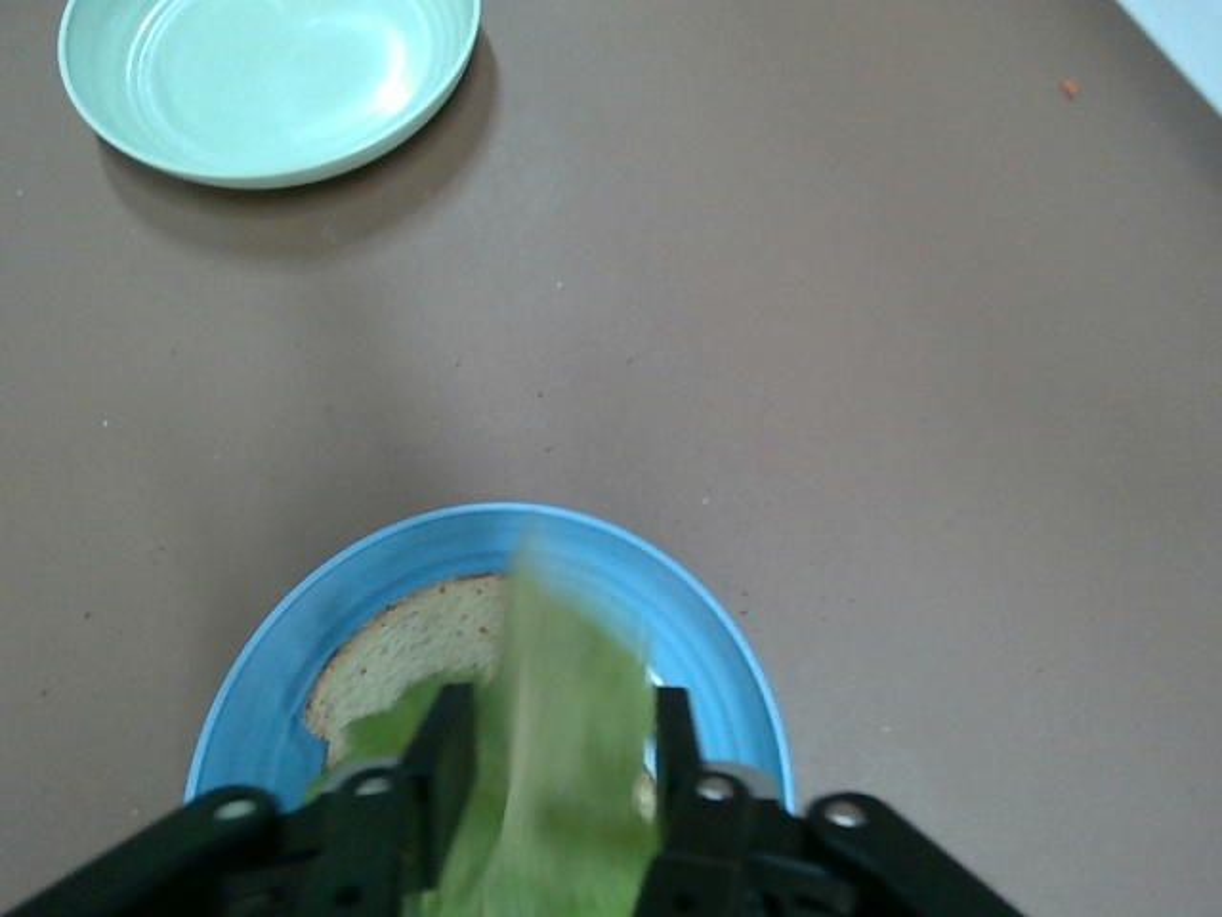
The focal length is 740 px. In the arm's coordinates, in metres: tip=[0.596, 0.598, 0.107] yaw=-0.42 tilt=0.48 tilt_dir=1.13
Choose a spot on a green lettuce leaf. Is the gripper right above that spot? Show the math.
Green lettuce leaf: at (566, 709)
Where the gripper would land: (569, 731)
Error right in the picture ~ 0.000 m
Error up in the picture ~ 0.005 m
Picture right, in the arm's axes = (cos(yaw), sin(yaw)) = (cos(-0.42), sin(-0.42)) = (0.913, -0.408)
Picture up, in the arm's axes = (-sin(yaw), cos(yaw)) = (0.408, 0.913)
Move = error right * picture right + error up * picture up = 0.000 * (0.913, -0.408) + 0.005 * (0.408, 0.913) = (0.002, 0.005) m
Goal = tip + move = (0.596, 0.598) + (0.002, 0.005) = (0.598, 0.603) m
Length of the move = sqrt(0.002**2 + 0.005**2) = 0.005 m
Lined up (within 0.02 m)? 0.005 < 0.02, so yes
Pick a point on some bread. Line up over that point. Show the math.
Bread: at (411, 640)
Where the gripper would land: (569, 731)
Error right in the picture ~ -0.058 m
Error up in the picture ~ 0.031 m
Picture right, in the arm's axes = (cos(yaw), sin(yaw)) = (cos(-0.42), sin(-0.42)) = (0.913, -0.408)
Picture up, in the arm's axes = (-sin(yaw), cos(yaw)) = (0.408, 0.913)
Move = error right * picture right + error up * picture up = -0.058 * (0.913, -0.408) + 0.031 * (0.408, 0.913) = (-0.040, 0.052) m
Goal = tip + move = (0.596, 0.598) + (-0.040, 0.052) = (0.556, 0.650) m
Length of the move = sqrt((-0.040)**2 + 0.052**2) = 0.066 m
Lined up before moving (within 0.02 m)? 0.066 >= 0.02, so no
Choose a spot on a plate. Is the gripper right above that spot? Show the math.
Plate: at (724, 650)
Where the gripper would land: (569, 731)
Error right in the picture ~ 0.052 m
Error up in the picture ~ 0.026 m
Picture right, in the arm's axes = (cos(yaw), sin(yaw)) = (cos(-0.42), sin(-0.42)) = (0.913, -0.408)
Picture up, in the arm's axes = (-sin(yaw), cos(yaw)) = (0.408, 0.913)
Move = error right * picture right + error up * picture up = 0.052 * (0.913, -0.408) + 0.026 * (0.408, 0.913) = (0.058, 0.003) m
Goal = tip + move = (0.596, 0.598) + (0.058, 0.003) = (0.654, 0.601) m
Length of the move = sqrt(0.058**2 + 0.003**2) = 0.058 m
Lined up (within 0.02 m)? 0.058 >= 0.02, so no
